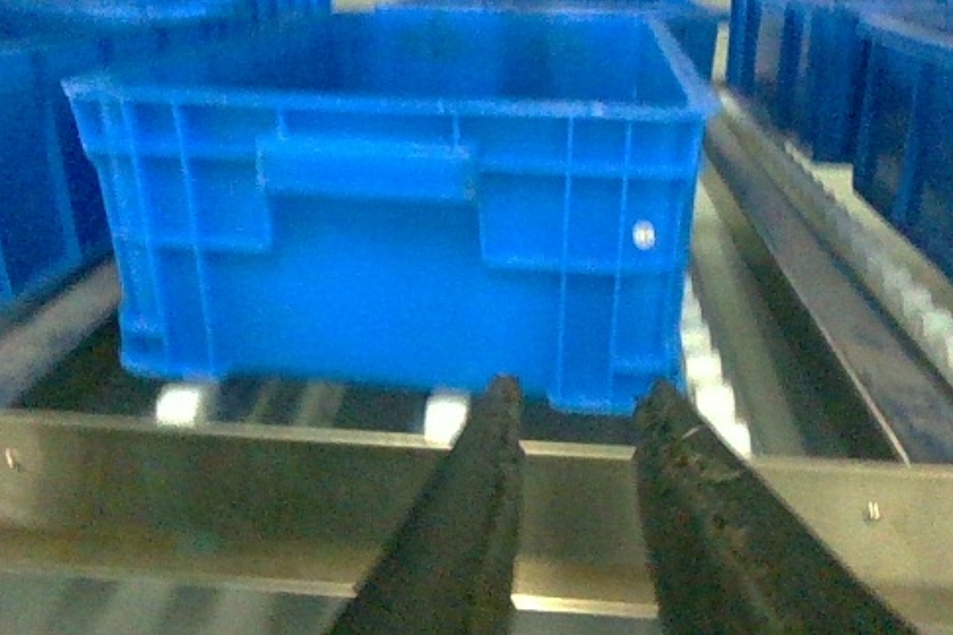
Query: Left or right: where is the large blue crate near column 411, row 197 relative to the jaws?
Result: left
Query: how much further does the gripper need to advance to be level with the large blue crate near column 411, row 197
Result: 24.4 centimetres
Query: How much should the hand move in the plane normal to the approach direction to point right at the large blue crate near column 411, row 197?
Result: 5.4 centimetres to the left, 9.9 centimetres down
